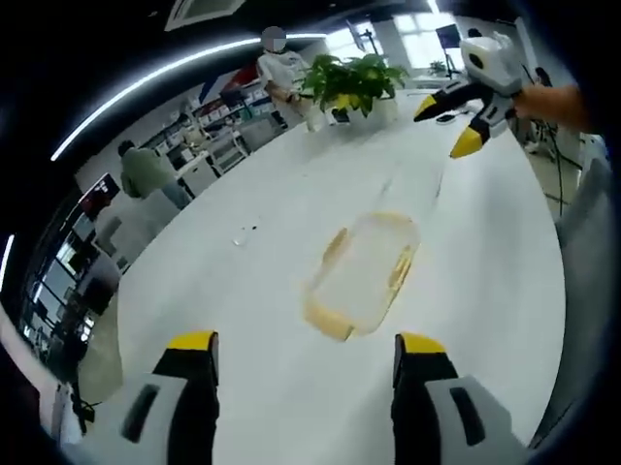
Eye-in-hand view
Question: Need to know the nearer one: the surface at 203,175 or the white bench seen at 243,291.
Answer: The white bench seen at 243,291

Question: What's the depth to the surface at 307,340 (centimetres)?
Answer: Roughly 22.2 centimetres

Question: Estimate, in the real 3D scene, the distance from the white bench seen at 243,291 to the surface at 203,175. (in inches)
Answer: Roughly 105.0 inches

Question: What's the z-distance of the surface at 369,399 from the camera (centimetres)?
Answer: Roughly 14.9 centimetres

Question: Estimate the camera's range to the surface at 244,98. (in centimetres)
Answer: Roughly 336.6 centimetres

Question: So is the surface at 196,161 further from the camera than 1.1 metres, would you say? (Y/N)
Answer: Y

